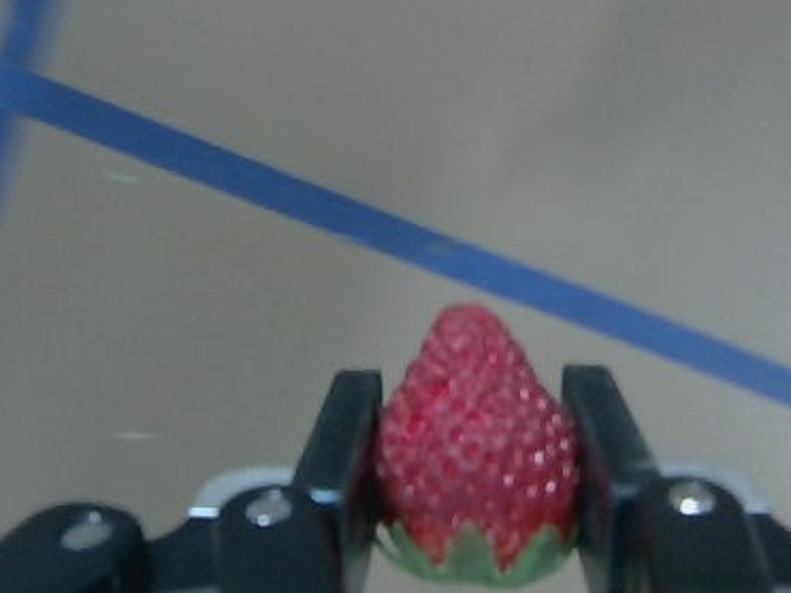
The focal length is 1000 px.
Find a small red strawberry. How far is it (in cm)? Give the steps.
Position in the image: (476, 457)
Opposite edges: (469, 581), (487, 311)
Size in the image = sqrt((487 - 469)^2 + (581 - 311)^2) = 271 px
Real size: about 3.9 cm
Depth = focal length * real size / size in the image = 1000 * 3.9 / 271 = 14.4 cm
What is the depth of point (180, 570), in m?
0.109
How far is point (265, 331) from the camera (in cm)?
23.6
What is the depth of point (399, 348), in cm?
24.0
